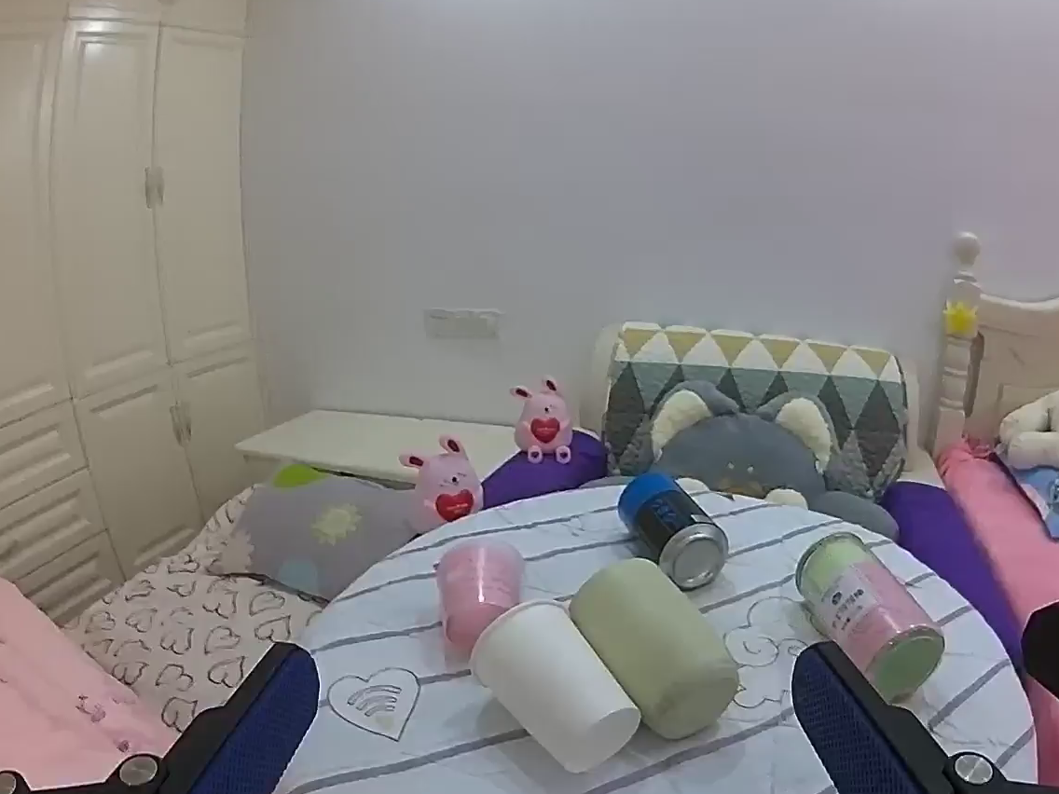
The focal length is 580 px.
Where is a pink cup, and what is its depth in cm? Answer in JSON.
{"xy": [476, 595], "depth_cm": 38.0}
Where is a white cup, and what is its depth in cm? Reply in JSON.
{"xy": [556, 684], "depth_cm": 29.4}
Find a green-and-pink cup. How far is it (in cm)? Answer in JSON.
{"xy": [868, 619], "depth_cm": 32.7}
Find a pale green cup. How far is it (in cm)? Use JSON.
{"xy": [653, 647], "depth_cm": 31.6}
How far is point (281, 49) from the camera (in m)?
1.416
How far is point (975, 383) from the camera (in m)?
1.052
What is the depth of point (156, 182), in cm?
136.9
